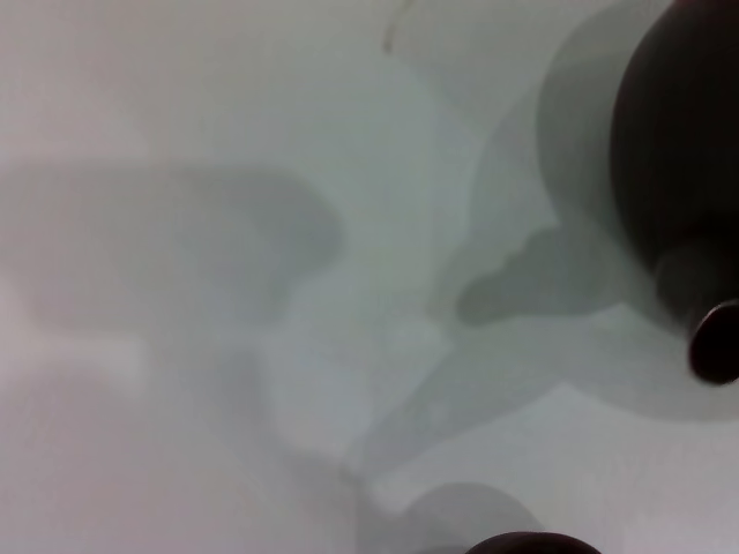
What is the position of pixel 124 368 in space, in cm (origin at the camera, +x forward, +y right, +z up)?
(19.0, -6.4, -2.4)

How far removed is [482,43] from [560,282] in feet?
0.27

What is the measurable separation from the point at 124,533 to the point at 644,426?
0.15 metres

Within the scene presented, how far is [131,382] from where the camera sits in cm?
18.9

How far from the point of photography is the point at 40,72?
206 mm

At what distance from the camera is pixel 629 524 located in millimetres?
202

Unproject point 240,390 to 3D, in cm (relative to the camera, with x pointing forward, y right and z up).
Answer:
(19.3, -3.3, -3.0)

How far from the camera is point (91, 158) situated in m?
0.20

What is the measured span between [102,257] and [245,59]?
0.245ft

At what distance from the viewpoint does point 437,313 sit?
8.18 inches

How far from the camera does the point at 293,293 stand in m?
0.20

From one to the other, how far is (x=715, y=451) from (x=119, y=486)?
170 millimetres

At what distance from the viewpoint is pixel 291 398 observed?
0.640 feet

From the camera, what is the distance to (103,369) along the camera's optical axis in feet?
0.62

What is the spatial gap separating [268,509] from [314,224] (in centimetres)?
8.1

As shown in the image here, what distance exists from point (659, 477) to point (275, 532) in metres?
0.11

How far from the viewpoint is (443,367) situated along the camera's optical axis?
0.20 m

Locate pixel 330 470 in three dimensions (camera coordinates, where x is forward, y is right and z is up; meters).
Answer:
(0.192, -0.008, -0.052)
